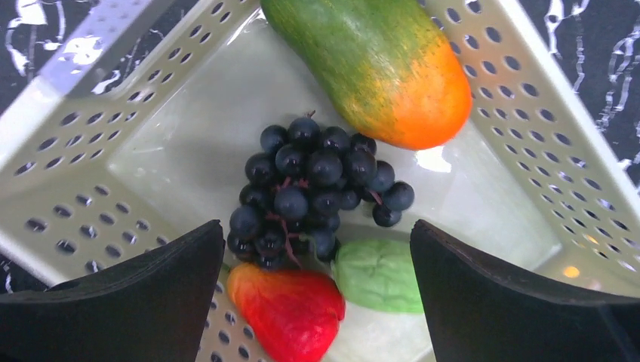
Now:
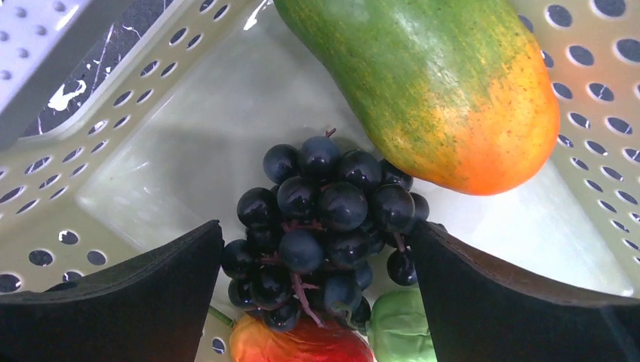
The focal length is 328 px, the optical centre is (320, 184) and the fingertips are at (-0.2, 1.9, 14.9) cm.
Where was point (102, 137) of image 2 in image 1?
[135, 108]
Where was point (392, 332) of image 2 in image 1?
[350, 264]
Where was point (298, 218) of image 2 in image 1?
[291, 176]
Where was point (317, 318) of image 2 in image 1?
[298, 261]
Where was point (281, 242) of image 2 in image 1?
[275, 197]
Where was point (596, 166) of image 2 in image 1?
[506, 129]
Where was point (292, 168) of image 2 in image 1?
[283, 142]
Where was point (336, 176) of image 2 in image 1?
[316, 146]
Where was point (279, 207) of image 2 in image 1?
[277, 167]
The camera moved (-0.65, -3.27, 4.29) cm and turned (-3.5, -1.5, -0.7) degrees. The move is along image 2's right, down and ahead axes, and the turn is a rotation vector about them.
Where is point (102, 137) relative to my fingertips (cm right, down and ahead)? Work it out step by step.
Same point in image 1: (135, 108)
Lens distortion: small
Without the rotation = (135, 108) rotated by (3.5, 1.5, 0.7) degrees = (144, 86)
Parallax in y = 86 - 137 = -51 px
Pixels from centre = 86 - 184 = -98 px
Depth = (focal length × move down - pixels from centre × move ahead) / parallax = (328 × (-3.27) - (-98) × 4.29) / (-51) = (-1072.56 - (-420.42)) / (-51) = -652.14 / (-51) = 12.8 cm
Right of the camera ≈ -8.7 cm
Down from the camera ≈ -1.8 cm
Offset = (right, down, depth) - fingertips = (-8.7, -1.8, 12.8) - (-0.2, 1.9, 14.9) = (-8.5, -3.7, -2.1) cm
Would closing now pinch that exact spot? no
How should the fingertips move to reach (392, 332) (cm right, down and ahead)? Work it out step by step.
Same point in image 1: (350, 264)
Lens distortion: small
Without the rotation = (350, 264) rotated by (3.5, 1.5, 0.7) degrees = (357, 244)
Parallax in y = 244 - 332 = -88 px
Pixels from centre = 244 - 184 = 60 px
Depth = (focal length × move down - pixels from centre × move ahead) / parallax = (328 × (-3.27) - 60 × 4.29) / (-88) = (-1072.56 - 257.4) / (-88) = -1329.96 / (-88) = 15.1 cm
Right of the camera = (x - centre x) × depth / focal length = (392 - 320) × 15.1 / 328 = 3.3 cm
Down from the camera = (y - centre y) × depth / focal length = (332 - 184) × 15.1 / 328 = 6.8 cm
Offset = (right, down, depth) - fingertips = (3.3, 6.8, 15.1) - (-0.2, 1.9, 14.9) = (3.5, 4.9, 0.2) cm
Would closing now pinch that exact spot? no
